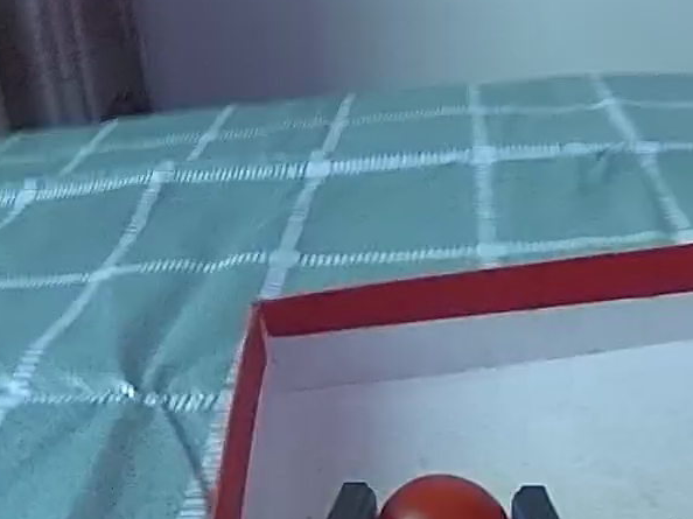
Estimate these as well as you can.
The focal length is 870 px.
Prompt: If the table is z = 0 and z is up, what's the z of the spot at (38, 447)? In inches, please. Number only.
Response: 0.0

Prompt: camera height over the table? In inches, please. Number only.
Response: 6.4

